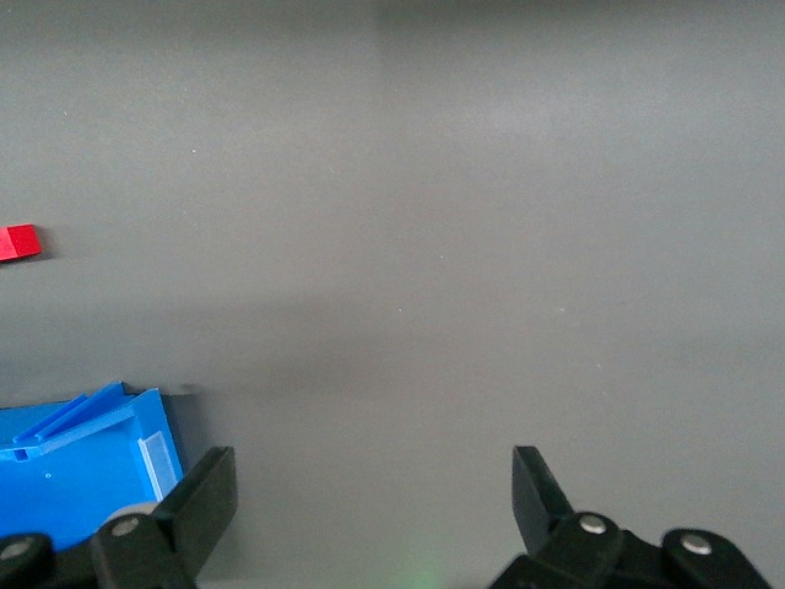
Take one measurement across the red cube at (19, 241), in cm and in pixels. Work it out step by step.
Physical span: about 3.8 cm
Edges: (18, 224), (21, 257)
Span in pixels = sqrt((21 - 18)^2 + (257 - 224)^2) = 33 px
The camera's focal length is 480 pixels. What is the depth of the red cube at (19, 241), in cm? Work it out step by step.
Depth = focal length * physical span / span in pixels = 480 * 3.8 / 33 = 55.3 cm
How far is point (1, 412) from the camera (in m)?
0.604
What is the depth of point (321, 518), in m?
0.643
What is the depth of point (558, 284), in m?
0.546
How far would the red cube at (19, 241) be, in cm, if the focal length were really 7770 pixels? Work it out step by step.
Depth = focal length * physical span / span in pixels = 7770 * 3.8 / 33 = 894.7 cm
